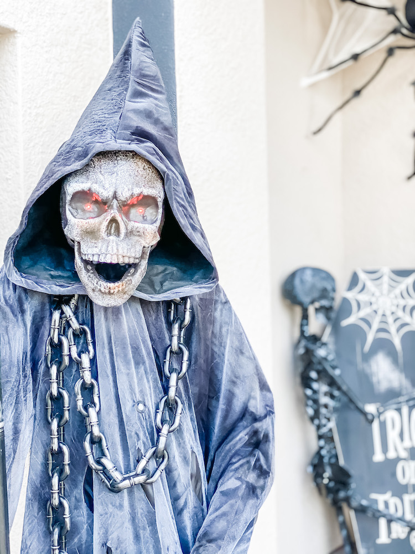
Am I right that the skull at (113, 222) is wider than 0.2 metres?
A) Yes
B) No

B) No

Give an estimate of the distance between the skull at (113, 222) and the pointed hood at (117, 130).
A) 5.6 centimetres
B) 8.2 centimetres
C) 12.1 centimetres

C) 12.1 centimetres

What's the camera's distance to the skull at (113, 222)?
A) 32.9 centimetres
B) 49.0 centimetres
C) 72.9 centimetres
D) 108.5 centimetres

D) 108.5 centimetres

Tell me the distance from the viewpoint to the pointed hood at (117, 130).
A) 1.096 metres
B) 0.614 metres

A) 1.096 metres

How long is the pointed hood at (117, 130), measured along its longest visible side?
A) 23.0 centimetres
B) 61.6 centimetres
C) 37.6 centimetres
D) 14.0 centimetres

C) 37.6 centimetres

